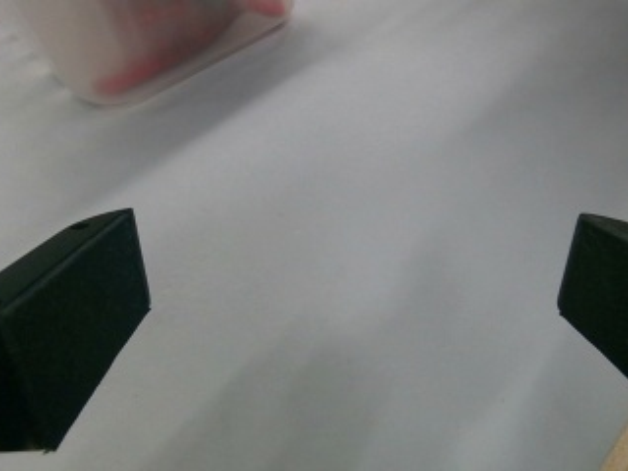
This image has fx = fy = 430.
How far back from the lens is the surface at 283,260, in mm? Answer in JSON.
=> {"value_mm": 161}
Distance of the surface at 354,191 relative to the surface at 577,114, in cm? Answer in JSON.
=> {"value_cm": 12.1}
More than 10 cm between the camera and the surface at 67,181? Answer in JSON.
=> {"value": true}
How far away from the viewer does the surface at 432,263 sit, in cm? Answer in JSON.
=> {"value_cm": 15.9}
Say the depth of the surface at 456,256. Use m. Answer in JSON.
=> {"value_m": 0.160}
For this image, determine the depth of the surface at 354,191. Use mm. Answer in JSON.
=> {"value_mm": 178}
